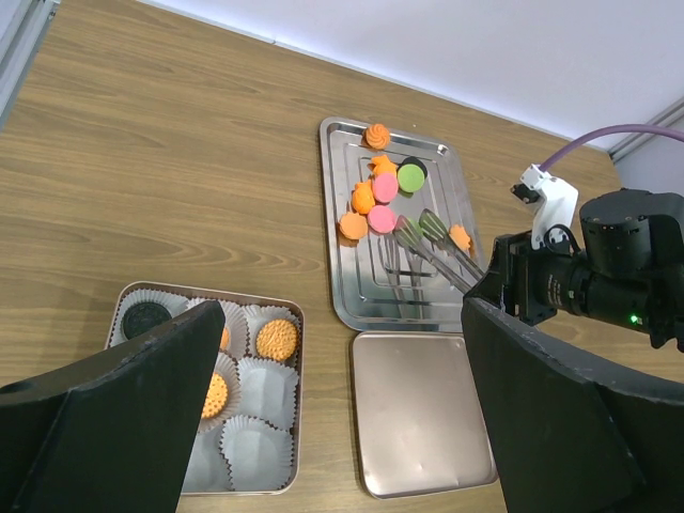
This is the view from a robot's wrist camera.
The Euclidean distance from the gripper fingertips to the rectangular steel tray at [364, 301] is 389 mm.
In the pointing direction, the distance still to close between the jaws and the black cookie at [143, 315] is 138 mm.
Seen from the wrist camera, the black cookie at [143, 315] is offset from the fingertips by 197 mm left.
